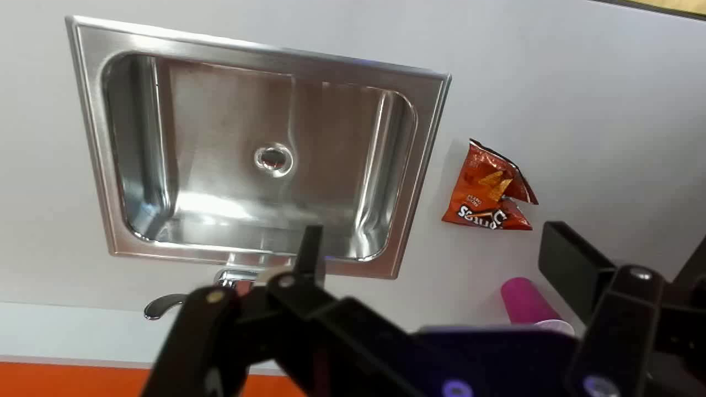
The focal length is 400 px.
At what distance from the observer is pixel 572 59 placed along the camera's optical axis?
55.7 centimetres

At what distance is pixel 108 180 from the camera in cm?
58.8

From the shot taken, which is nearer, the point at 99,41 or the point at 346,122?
the point at 99,41

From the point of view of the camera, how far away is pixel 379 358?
80mm

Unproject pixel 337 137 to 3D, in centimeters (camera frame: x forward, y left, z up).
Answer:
(68.2, 3.1, 10.5)

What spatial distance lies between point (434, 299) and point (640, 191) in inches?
15.59

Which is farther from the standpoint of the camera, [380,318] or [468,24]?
[468,24]

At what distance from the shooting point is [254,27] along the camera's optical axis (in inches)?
20.02

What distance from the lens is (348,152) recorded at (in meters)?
0.696

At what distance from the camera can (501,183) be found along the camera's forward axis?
24.56 inches

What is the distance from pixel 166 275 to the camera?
70.4cm

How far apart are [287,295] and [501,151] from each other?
57.2cm

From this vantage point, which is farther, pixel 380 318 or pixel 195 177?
pixel 195 177

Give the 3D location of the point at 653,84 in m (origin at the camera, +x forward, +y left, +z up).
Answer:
(0.578, -0.425, 0.165)

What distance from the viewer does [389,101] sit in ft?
2.073

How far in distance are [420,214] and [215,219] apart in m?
0.368

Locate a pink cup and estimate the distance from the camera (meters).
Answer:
[524, 302], 0.710 meters

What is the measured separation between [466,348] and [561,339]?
23mm
